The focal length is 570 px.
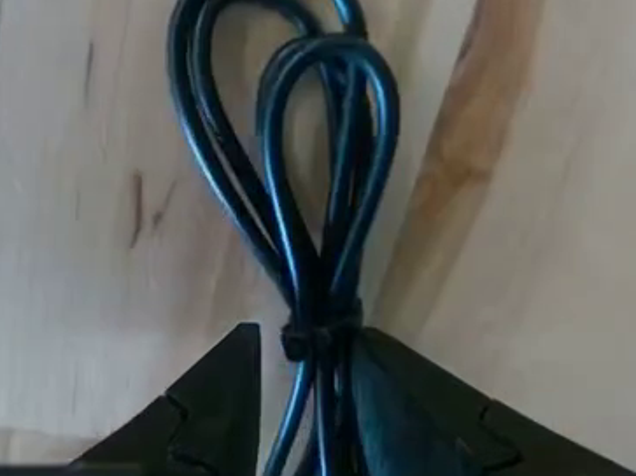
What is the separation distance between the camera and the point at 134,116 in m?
0.106

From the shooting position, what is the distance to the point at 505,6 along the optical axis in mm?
122

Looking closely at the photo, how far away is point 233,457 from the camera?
0.082m

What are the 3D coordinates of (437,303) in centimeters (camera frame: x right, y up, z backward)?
(2.8, -1.6, -13.8)

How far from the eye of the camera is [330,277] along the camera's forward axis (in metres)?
0.109

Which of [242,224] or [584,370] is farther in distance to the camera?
[584,370]

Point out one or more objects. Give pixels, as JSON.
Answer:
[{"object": "black cable", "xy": [293, 149]}]

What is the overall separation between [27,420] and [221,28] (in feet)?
0.298

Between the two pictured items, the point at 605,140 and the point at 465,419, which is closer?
the point at 465,419

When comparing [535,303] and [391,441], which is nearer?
[391,441]

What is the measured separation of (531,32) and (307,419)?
94mm

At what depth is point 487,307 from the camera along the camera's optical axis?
0.466 feet

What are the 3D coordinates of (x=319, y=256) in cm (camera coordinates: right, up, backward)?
(0.0, -0.4, -11.1)

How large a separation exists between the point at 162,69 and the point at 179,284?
43 mm

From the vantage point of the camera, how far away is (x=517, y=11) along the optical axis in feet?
0.405

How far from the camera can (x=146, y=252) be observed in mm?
114

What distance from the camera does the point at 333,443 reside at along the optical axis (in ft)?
0.378

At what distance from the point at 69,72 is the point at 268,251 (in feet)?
0.162
